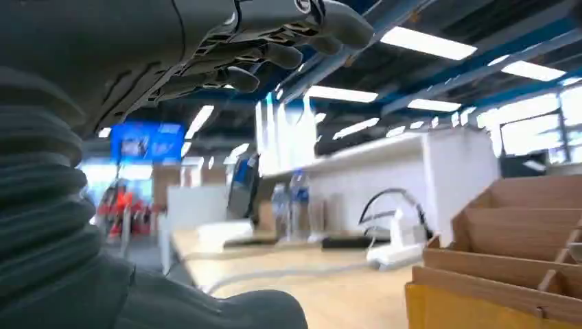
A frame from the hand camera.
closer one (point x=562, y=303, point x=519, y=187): point x=562, y=303
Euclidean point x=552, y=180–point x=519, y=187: 1.3 in
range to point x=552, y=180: 12.2 in
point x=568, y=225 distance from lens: 10.7 in
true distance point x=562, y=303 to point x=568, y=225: 4.9 in
